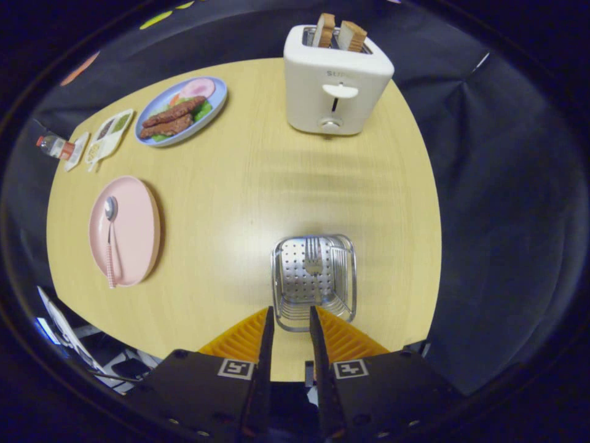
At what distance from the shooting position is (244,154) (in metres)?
0.29

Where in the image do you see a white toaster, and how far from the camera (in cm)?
(334, 86), 16.6 cm

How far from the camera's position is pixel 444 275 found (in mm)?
615

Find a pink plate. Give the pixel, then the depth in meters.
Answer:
(138, 229), 0.266 meters

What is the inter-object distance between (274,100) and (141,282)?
0.46 m

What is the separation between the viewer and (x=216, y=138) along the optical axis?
29.9 cm

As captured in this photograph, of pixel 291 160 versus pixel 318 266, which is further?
pixel 291 160

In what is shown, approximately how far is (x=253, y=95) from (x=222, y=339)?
1.416ft

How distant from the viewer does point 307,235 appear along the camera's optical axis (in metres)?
0.27

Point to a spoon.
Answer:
(110, 241)

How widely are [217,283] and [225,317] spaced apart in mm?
65

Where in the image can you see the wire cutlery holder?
(275, 276)

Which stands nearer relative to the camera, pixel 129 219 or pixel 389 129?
pixel 129 219

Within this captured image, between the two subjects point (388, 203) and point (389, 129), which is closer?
point (388, 203)

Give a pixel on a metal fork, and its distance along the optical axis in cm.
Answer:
(313, 258), 26.2 cm

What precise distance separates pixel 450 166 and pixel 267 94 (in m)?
0.75

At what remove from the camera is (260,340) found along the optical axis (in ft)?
0.30

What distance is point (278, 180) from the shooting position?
289 millimetres

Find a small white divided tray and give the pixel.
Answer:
[109, 138]

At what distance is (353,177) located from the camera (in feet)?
0.96

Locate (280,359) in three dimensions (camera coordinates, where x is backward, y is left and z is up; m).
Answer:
(-0.243, 0.025, -0.253)

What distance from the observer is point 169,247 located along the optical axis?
0.892ft

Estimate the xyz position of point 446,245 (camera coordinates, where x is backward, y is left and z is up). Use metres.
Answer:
(-0.671, -0.660, -0.117)
